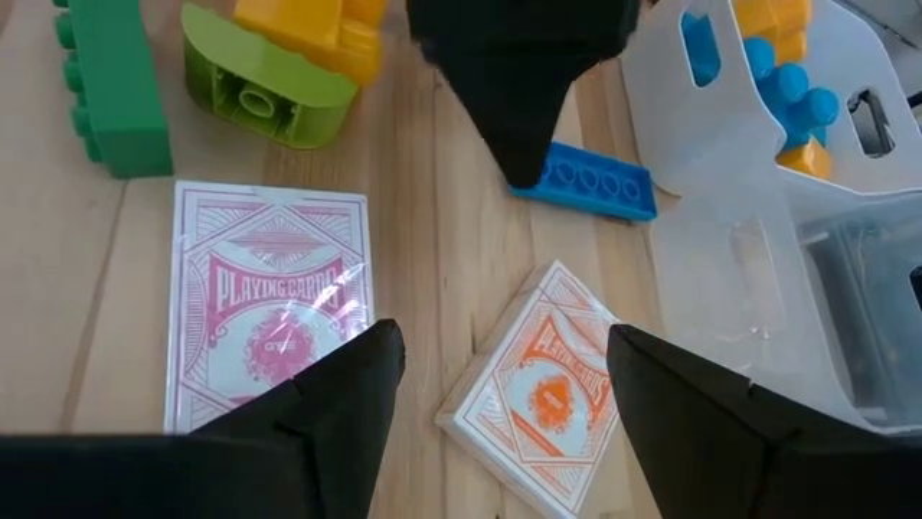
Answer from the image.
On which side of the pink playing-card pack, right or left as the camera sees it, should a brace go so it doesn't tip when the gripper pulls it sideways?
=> right
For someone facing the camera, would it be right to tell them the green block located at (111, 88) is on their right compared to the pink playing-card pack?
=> yes
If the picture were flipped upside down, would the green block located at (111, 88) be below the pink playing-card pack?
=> yes
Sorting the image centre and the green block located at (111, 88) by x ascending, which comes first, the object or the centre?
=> the object
